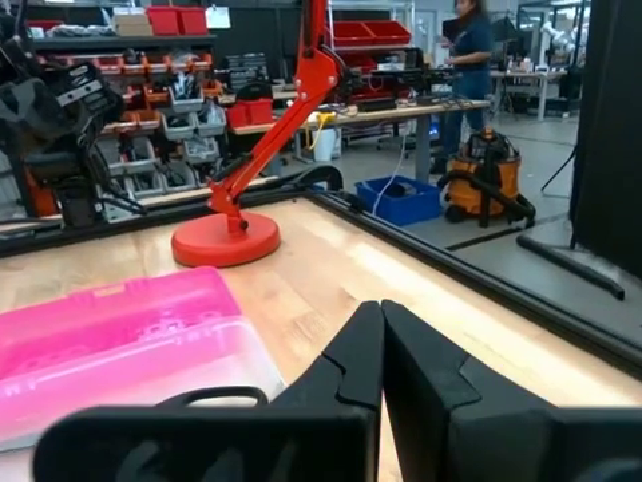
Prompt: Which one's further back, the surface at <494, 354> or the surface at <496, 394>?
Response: The surface at <494, 354>.

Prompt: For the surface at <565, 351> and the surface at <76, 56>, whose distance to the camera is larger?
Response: The surface at <76, 56>.

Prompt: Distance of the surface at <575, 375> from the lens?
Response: 32.6 centimetres.

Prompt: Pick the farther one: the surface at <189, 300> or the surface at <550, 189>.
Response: The surface at <550, 189>.

